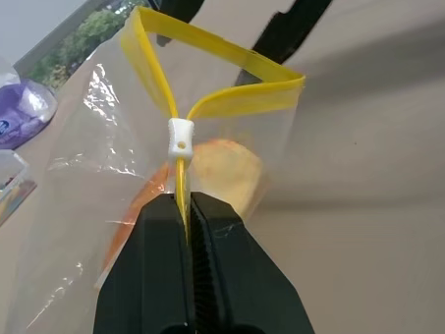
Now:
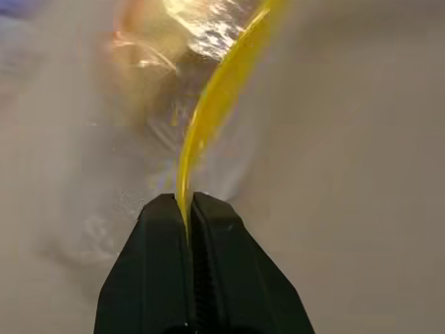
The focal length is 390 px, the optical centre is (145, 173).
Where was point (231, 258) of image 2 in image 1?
on the gripper
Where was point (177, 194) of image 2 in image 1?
on the gripper
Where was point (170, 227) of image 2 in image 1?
on the gripper
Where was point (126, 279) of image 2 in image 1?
on the gripper
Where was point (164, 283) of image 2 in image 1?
on the gripper
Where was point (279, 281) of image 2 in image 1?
on the gripper
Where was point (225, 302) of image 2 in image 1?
on the gripper
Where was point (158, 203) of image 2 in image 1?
on the gripper
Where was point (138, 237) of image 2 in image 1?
on the gripper
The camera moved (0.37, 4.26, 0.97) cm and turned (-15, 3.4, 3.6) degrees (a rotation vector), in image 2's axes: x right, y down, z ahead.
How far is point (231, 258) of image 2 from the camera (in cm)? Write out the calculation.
Same point in image 1: it moves with the camera, so can't triangulate
Depth ≈ 6.9 cm
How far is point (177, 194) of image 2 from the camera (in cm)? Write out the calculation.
Same point in image 1: it moves with the camera, so can't triangulate
Depth ≈ 9.2 cm
